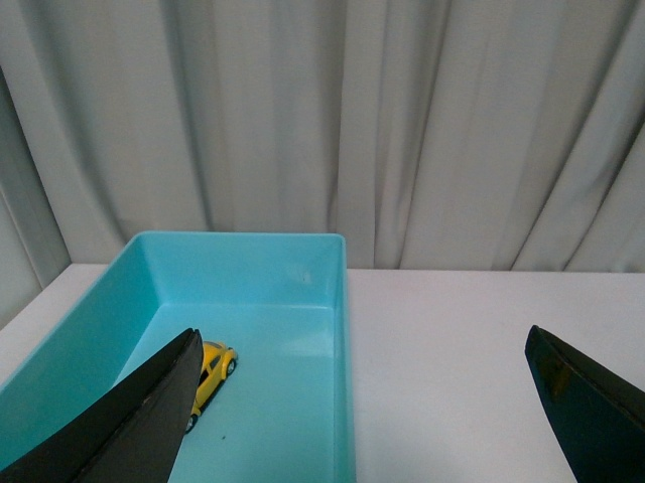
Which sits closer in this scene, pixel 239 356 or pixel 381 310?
pixel 239 356

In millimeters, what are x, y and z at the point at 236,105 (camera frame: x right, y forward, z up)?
(-86, 400, 142)

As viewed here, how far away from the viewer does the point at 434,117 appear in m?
0.415

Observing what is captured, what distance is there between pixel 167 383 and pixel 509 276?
0.572m

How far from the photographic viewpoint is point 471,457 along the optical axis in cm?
34.4

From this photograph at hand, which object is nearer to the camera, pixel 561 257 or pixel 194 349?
pixel 194 349

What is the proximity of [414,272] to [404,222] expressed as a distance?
0.376ft

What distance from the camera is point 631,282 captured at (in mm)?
563

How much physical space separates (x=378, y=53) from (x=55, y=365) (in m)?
0.383

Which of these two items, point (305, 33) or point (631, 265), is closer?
point (305, 33)

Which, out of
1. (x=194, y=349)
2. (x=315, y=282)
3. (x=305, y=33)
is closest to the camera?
(x=194, y=349)

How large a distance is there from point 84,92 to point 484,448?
1.706 feet

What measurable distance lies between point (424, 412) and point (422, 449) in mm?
38

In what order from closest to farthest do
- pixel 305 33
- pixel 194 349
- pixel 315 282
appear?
pixel 194 349, pixel 305 33, pixel 315 282

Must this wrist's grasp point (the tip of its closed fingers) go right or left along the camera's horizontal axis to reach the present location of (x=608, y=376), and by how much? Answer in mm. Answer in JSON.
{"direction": "right", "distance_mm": 48}

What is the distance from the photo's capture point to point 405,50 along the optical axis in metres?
0.379

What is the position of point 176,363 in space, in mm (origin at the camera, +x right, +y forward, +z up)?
(-31, 84, -25)

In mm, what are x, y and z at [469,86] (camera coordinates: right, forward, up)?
(142, 386, 156)

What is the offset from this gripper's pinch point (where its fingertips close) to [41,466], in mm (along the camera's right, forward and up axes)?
(-51, -42, -11)

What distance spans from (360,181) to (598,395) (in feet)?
1.245

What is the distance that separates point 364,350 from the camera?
44.5 centimetres

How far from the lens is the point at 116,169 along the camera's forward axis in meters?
0.462

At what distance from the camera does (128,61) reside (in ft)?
1.284

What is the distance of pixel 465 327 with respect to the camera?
482mm

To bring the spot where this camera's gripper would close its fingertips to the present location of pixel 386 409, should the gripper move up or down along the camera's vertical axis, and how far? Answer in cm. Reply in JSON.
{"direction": "down", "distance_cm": 13.3}

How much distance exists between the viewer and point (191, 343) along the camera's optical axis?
9.3cm

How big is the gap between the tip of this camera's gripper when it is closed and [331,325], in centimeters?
37.8
